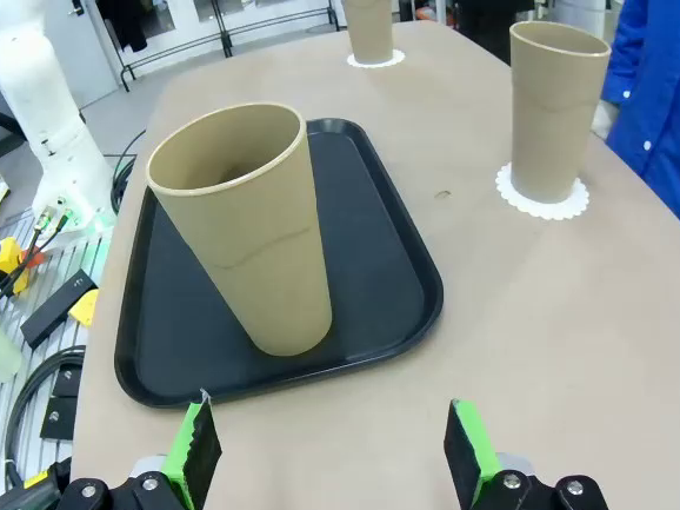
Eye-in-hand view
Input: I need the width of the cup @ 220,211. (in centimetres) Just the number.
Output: 7.2
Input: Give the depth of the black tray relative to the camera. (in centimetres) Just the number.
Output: 32.9
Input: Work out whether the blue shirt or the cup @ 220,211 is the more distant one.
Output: blue shirt
